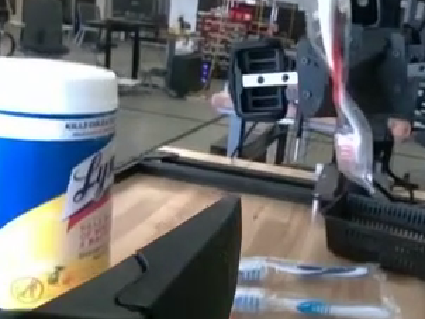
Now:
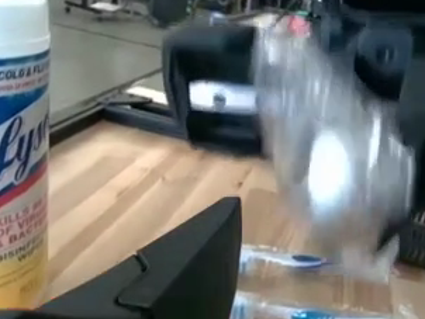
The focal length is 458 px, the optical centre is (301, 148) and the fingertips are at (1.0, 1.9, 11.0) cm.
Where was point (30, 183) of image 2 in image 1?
[102, 202]
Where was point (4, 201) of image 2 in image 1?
[88, 212]
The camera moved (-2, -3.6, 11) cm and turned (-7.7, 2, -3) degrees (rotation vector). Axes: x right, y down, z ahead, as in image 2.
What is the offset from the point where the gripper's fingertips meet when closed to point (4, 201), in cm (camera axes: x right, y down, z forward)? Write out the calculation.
In image 1: (88, 212)
Lens distortion: small
Without the rotation = (88, 212) rotated by (7.7, -2, 3) degrees = (69, 139)
Shift in x = 69 - 4 = 65 px
Pixels from centre = 69 - 301 = -232 px
Depth = (focal length × move right - pixels from centre × move ahead) / shift = (458 × (-2) - (-232) × 11) / 65 = (-916 - (-2552)) / 65 = 1636 / 65 = 25.2 cm
Right of the camera = (x - centre x) × depth / focal length = (4 - 301) × 25.2 / 458 = -16.3 cm
Down from the camera = (y - centre y) × depth / focal length = (201 - 148) × 25.2 / 458 = 2.9 cm
From the fingertips = (right, down, depth) - fingertips = (-16.3, 2.9, 25.2) - (1.0, 1.9, 11.0) = (-17.3, 1.0, 14.2) cm
Between the fingers? no
